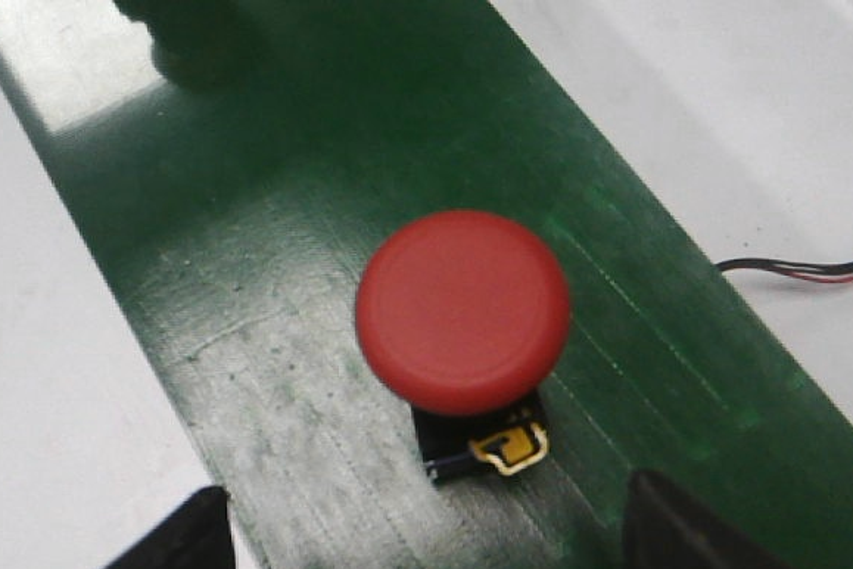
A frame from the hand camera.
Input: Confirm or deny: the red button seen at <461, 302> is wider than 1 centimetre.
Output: Yes
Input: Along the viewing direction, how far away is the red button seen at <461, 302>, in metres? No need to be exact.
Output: 0.12
